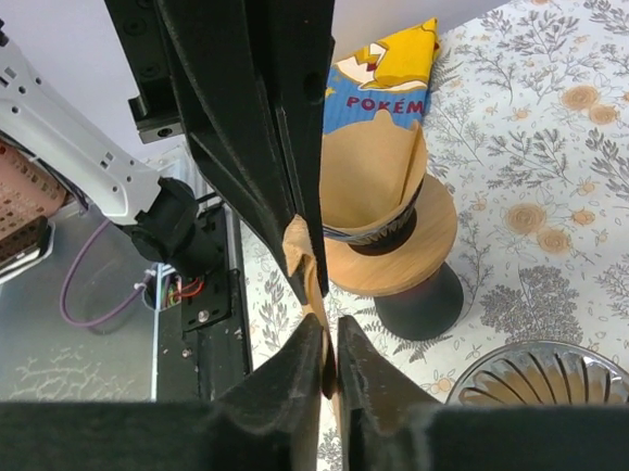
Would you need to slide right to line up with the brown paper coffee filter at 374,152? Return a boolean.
True

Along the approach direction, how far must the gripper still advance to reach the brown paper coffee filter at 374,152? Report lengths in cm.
20.6 cm.

